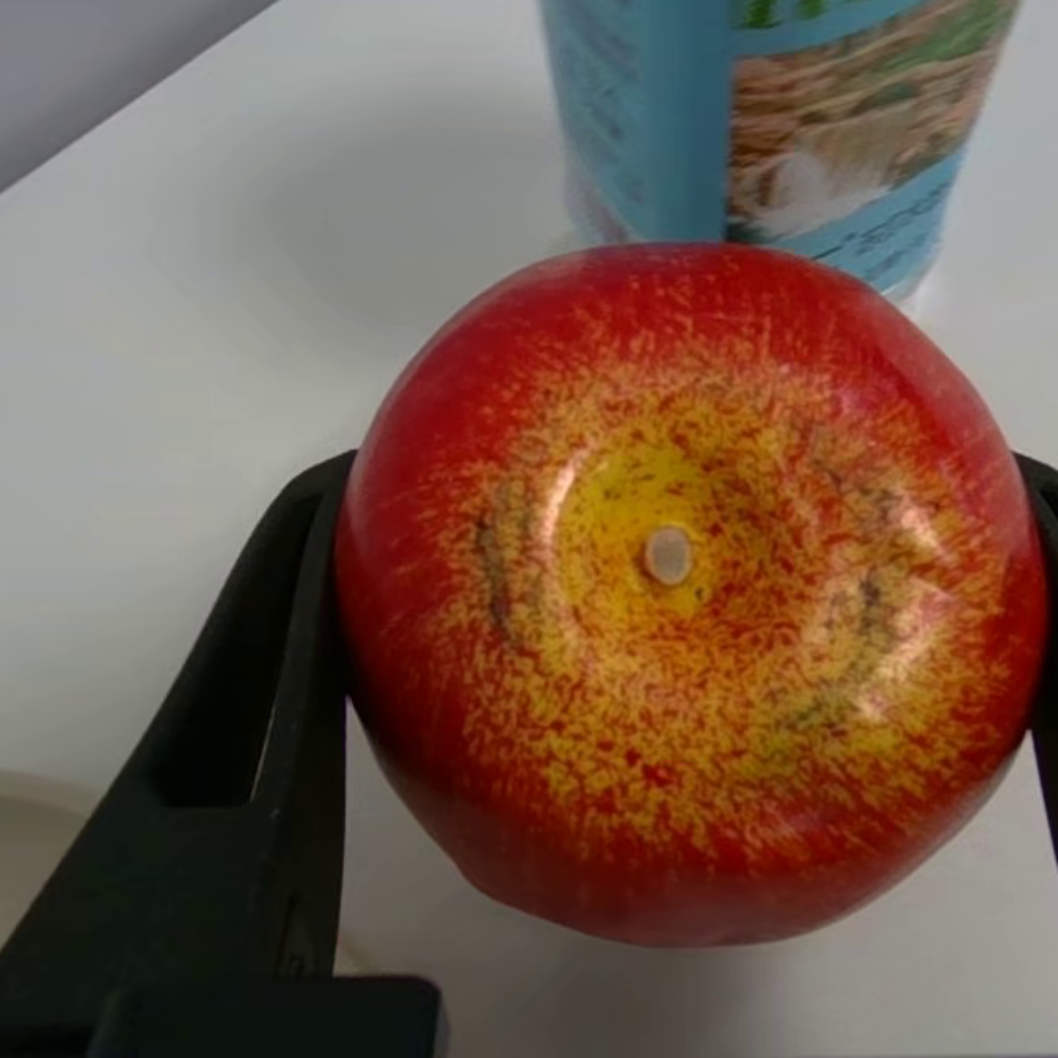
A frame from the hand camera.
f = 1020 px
To grasp the apple, the gripper must open about 65 millimetres.
The distance between the camera and the apple comes out to 87 millimetres.
